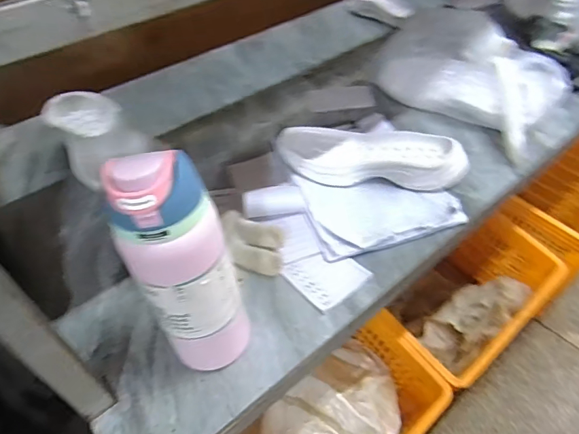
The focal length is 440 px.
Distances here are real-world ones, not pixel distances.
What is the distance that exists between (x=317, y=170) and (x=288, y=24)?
71.2 centimetres

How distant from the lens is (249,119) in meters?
0.881

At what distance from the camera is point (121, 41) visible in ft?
5.445

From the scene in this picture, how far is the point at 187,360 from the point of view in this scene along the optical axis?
499mm

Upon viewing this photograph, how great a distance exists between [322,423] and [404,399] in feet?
1.043

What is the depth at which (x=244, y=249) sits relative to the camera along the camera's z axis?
601mm

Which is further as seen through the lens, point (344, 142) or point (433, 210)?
point (344, 142)

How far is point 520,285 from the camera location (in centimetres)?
113.5

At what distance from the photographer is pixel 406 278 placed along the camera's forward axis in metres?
0.573

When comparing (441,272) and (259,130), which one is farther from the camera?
(441,272)

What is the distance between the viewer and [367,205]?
0.651 metres

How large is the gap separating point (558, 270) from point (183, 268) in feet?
3.486

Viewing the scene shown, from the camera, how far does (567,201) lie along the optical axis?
1.679m

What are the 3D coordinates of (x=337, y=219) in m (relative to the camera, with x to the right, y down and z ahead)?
(0.071, 0.004, 0.639)

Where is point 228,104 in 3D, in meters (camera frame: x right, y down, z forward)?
(-0.123, -0.232, 0.924)

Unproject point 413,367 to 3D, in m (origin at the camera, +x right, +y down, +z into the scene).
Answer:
(0.282, 0.341, 0.977)

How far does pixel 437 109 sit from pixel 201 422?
2.131ft

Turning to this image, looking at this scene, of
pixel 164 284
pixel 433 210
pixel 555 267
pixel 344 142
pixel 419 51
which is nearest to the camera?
pixel 164 284

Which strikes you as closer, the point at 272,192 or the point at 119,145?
the point at 272,192

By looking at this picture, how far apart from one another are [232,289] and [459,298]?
974 mm

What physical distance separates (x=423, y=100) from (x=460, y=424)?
3.312 ft

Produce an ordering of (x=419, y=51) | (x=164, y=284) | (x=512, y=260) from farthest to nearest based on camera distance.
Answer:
(x=512, y=260), (x=419, y=51), (x=164, y=284)

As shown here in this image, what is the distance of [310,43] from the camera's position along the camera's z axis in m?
1.135
